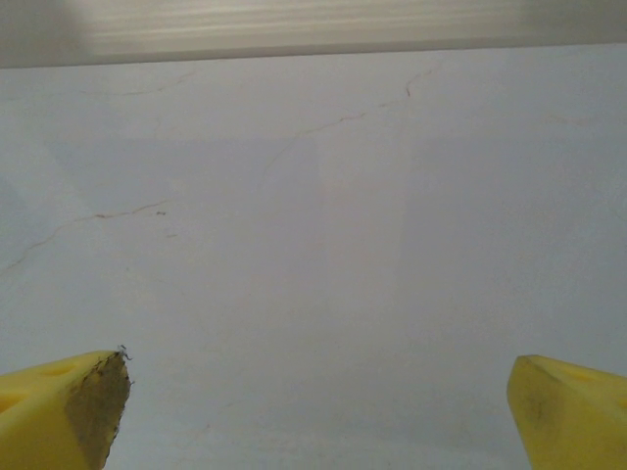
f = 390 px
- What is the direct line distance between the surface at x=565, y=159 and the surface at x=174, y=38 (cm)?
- I'd say 39.9 cm.
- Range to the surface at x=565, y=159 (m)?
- The surface at x=565, y=159 sits about 0.250 m away.
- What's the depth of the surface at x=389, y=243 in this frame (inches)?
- Approximately 8.5 in.
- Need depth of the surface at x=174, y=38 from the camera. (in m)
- It's 0.422 m away.
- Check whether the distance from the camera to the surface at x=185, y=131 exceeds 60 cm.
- no
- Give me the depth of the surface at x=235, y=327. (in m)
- Depth: 0.190 m.
